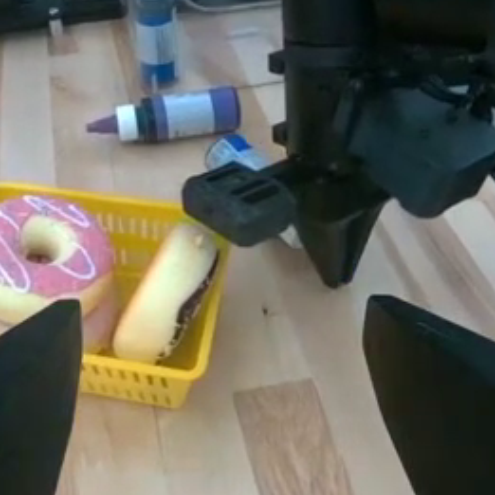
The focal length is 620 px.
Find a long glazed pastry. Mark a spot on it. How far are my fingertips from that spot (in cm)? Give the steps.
Where the fingertips would meet: pixel (231, 324), depth ≈ 11.0 cm
Long glazed pastry: pixel (169, 291), depth ≈ 29.7 cm
Forward = object depth - fingertip depth = 29.7 - 11.0 = 18.7 cm
Right of the fingertips ≈ -1.3 cm
Down from the fingertips ≈ 1.7 cm
Distance = sqrt(forward^2 + right^2 + down^2) = sqrt(18.7^2 + (-1.3)^2 + 1.7^2) = 18.8 cm
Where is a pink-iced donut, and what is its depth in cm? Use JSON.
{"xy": [38, 256], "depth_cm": 35.0}
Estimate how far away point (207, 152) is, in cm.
47.1
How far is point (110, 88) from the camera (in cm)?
56.4
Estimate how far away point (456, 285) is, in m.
0.388
